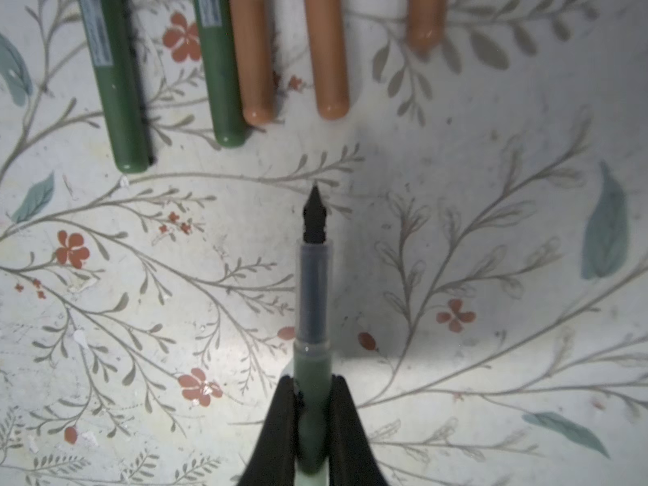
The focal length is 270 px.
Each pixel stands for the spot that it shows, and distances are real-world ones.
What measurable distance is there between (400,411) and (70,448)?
16.7 cm

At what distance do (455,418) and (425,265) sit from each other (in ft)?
0.202

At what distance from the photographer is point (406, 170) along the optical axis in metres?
0.090

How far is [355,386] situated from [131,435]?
0.112m

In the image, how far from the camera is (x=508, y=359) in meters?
0.102

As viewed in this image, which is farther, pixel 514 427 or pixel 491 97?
pixel 514 427

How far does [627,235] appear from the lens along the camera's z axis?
0.290 feet

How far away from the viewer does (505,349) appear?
0.333ft

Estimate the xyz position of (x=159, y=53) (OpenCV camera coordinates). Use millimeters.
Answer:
(-55, -59, 88)

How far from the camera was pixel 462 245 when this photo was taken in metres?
0.094

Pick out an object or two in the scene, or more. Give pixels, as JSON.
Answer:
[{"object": "pale green pen", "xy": [314, 294]}]

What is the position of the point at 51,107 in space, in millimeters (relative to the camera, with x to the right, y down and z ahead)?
(-101, -46, 96)

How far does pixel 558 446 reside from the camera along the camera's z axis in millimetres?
109

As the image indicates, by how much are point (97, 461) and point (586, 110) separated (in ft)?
0.805

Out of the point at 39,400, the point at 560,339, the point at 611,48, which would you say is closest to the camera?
the point at 611,48

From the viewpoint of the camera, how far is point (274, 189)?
9.6 cm

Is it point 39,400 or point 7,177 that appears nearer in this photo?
point 7,177

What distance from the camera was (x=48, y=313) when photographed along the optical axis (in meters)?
0.118
